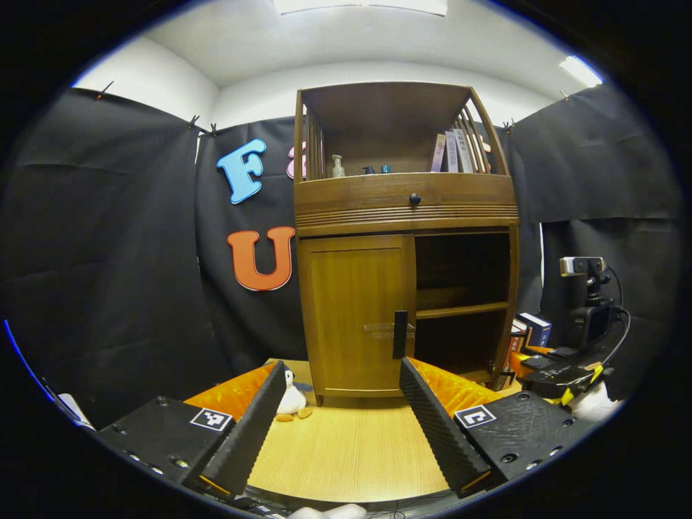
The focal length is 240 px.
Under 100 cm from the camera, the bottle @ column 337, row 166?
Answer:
yes
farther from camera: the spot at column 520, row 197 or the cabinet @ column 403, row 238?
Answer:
the spot at column 520, row 197
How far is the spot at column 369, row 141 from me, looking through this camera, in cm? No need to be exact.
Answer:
around 78 cm
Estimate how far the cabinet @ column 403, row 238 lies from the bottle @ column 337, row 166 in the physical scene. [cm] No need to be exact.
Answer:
around 45 cm
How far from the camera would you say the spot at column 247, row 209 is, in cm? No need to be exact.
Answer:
around 91 cm
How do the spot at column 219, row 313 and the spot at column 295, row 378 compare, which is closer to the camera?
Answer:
the spot at column 295, row 378
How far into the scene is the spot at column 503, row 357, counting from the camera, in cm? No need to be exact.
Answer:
around 45 cm
